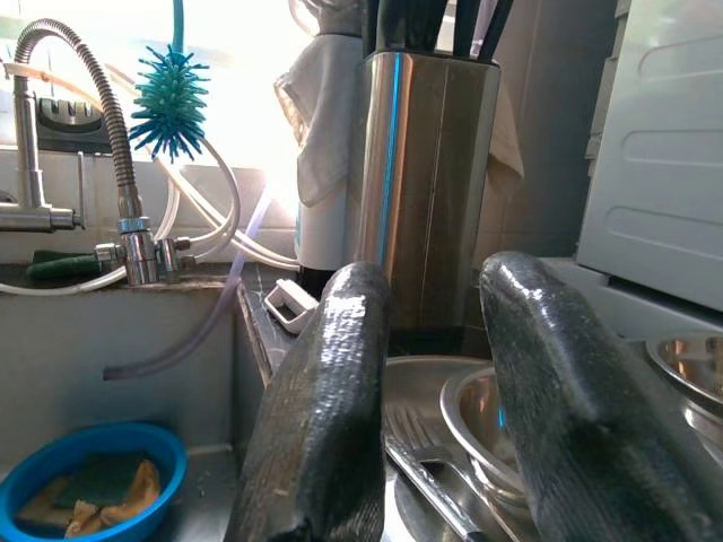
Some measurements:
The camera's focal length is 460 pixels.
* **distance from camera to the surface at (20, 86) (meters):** 0.422
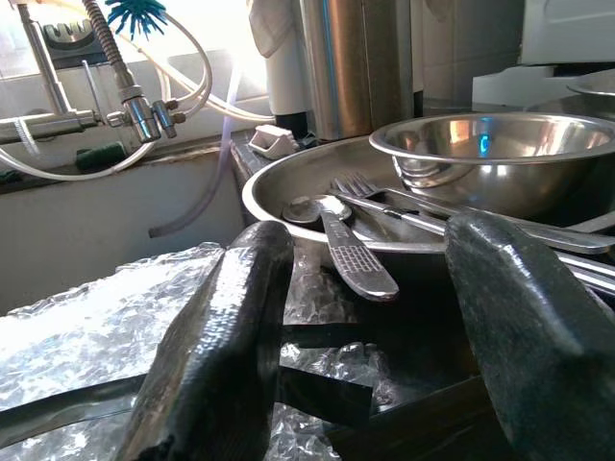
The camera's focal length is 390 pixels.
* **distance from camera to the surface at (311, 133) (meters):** 0.433
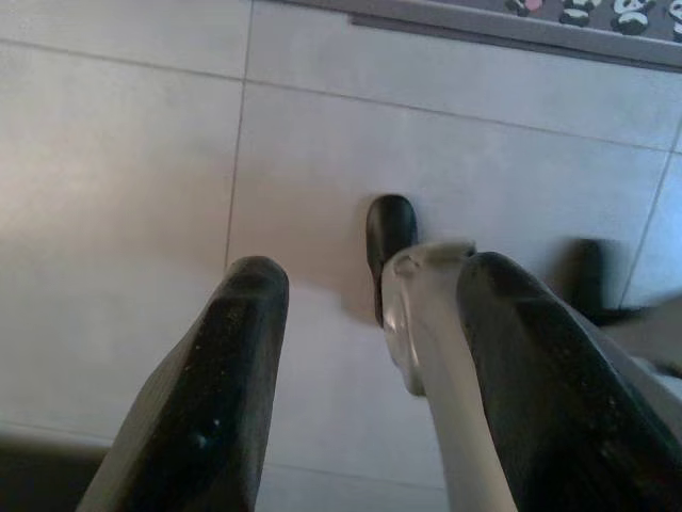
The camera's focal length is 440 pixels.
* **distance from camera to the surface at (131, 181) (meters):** 0.576
